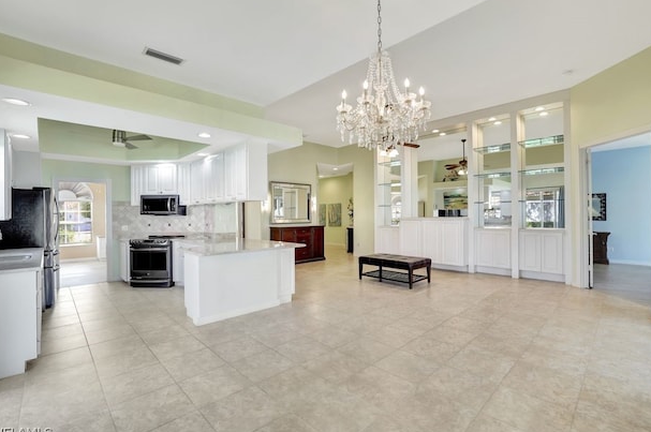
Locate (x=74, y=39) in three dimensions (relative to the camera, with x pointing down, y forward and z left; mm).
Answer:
(-1652, 2817, 2346)

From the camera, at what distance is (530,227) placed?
5924 millimetres

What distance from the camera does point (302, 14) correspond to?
2595mm

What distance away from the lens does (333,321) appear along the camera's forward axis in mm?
3627

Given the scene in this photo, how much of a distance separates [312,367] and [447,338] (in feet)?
4.83

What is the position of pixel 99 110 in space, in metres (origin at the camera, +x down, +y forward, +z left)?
(-1.09, 3.13, 2.35)

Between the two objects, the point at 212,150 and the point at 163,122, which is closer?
the point at 163,122

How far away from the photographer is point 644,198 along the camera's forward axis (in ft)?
24.5

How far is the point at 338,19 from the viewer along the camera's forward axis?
2683 millimetres

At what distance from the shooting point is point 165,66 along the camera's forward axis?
3.39 meters

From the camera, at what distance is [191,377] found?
7.77 feet

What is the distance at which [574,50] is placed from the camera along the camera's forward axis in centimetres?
403

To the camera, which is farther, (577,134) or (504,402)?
(577,134)

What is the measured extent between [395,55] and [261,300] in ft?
12.0

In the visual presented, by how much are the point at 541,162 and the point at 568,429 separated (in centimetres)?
586

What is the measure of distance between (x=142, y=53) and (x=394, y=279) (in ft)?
15.9

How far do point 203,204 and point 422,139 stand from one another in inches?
212

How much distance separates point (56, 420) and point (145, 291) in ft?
12.1

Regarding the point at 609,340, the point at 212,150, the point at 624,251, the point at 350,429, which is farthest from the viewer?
the point at 624,251

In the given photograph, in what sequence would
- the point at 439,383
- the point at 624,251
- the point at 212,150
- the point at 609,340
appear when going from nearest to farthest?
the point at 439,383, the point at 609,340, the point at 212,150, the point at 624,251

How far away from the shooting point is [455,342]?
2999mm

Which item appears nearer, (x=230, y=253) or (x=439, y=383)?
(x=439, y=383)

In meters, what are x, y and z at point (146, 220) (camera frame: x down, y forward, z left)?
(0.09, 6.46, 3.84)
